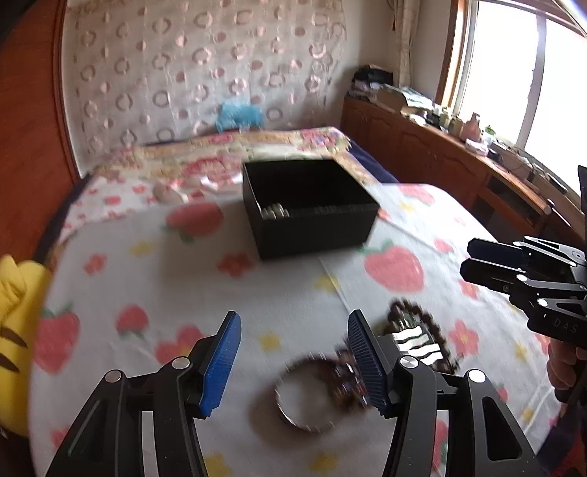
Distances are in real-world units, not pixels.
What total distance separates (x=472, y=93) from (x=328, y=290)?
2175mm

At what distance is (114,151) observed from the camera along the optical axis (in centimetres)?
154.8

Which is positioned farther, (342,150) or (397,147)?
(397,147)

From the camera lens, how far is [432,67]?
1391 mm

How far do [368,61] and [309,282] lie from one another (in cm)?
243.6

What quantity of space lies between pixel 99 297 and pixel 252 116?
1.95 metres

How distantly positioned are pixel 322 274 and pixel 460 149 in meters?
1.39

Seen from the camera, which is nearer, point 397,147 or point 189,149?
point 189,149

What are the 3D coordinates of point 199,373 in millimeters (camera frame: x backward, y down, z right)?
(-67, 45, -32)

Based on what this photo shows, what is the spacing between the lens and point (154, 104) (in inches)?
57.94

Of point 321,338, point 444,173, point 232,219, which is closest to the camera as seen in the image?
point 321,338

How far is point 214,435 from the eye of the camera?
11.6cm

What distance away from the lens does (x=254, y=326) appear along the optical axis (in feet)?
0.62

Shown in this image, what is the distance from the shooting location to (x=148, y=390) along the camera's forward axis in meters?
0.06

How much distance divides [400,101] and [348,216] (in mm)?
1701

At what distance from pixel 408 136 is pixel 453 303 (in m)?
1.60

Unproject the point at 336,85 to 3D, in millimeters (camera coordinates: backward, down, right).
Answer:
(-1888, -1420, 392)

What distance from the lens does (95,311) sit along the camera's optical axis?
0.17 metres

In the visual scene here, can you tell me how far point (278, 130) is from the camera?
201.5cm

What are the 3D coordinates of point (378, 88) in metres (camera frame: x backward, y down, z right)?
(-1.698, -1.305, 0.719)

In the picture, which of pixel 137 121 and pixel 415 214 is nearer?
pixel 415 214

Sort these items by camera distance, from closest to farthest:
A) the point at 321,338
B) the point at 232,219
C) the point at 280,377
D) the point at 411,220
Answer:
the point at 280,377 < the point at 321,338 < the point at 232,219 < the point at 411,220

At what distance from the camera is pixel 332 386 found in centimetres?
15.4
